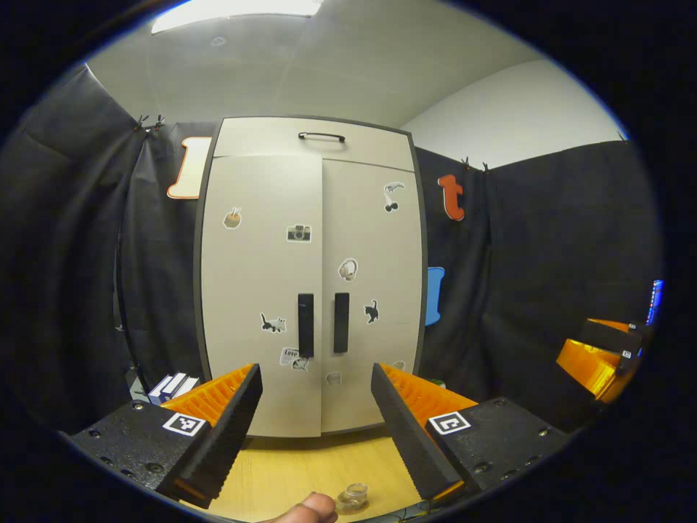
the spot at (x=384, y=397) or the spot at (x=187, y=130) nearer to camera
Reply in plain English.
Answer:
Between the spot at (x=384, y=397) and the spot at (x=187, y=130), the one that comes first in depth is the spot at (x=384, y=397).
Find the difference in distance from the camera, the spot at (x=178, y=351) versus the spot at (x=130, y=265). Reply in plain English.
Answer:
Along the viewing axis, the spot at (x=178, y=351) lies beyond the spot at (x=130, y=265) by 89 mm.
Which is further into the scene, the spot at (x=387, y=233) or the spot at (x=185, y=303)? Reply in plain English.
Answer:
Comparing the spot at (x=185, y=303) and the spot at (x=387, y=233), the more distant object is the spot at (x=185, y=303).
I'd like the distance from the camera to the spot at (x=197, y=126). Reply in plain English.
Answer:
The depth of the spot at (x=197, y=126) is 717 mm.
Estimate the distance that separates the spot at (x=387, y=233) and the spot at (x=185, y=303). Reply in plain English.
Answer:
As the crow flies, the spot at (x=387, y=233) to the spot at (x=185, y=303) is 771 mm.
